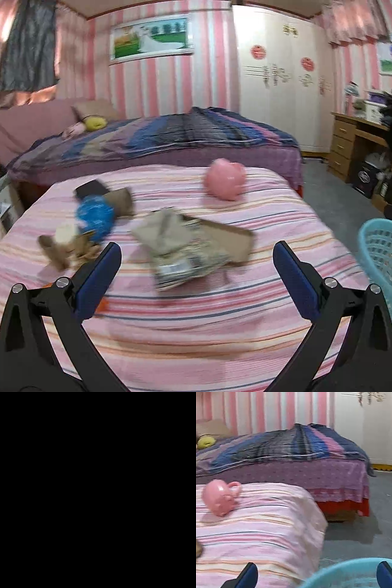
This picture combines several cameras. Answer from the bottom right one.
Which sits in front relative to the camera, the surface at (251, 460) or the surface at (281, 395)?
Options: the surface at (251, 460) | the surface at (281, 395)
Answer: the surface at (251, 460)
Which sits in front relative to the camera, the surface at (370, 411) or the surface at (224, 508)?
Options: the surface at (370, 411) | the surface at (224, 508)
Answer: the surface at (224, 508)
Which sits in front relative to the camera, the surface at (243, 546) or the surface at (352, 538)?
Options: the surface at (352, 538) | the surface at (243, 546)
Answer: the surface at (243, 546)
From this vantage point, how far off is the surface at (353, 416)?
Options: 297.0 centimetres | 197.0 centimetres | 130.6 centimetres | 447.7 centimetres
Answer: 197.0 centimetres
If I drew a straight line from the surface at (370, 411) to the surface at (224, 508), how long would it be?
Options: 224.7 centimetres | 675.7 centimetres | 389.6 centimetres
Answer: 224.7 centimetres
